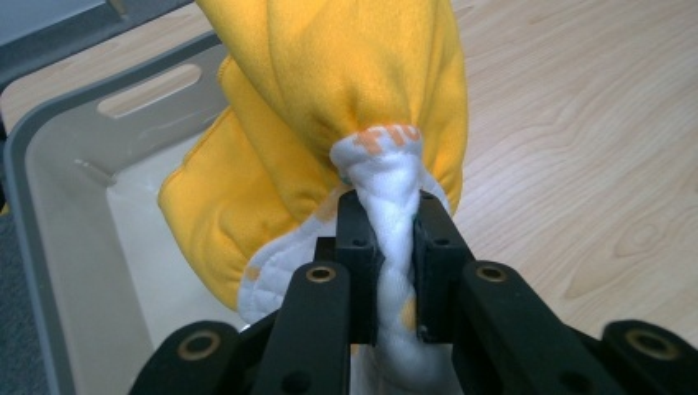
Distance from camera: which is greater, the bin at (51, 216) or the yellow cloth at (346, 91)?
the bin
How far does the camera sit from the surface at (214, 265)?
about 0.156 metres
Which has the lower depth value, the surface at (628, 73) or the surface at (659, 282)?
the surface at (659, 282)
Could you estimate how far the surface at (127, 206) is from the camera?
about 0.314 metres
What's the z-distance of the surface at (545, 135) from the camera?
about 0.325 metres
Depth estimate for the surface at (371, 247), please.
about 0.077 metres
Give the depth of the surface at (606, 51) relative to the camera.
about 0.358 metres
